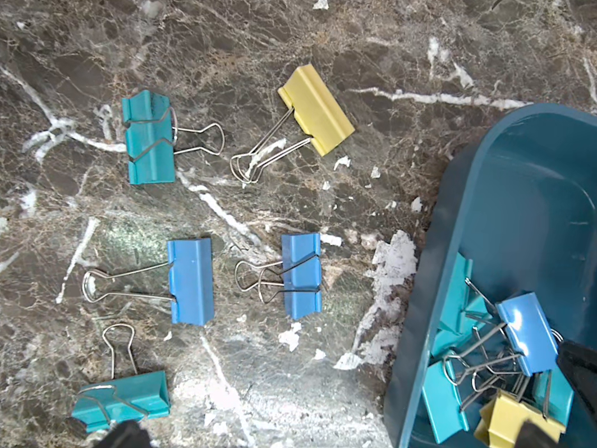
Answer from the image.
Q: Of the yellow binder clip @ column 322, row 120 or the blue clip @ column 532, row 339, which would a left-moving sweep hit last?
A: the yellow binder clip
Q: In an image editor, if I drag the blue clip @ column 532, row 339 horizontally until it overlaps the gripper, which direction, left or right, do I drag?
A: left
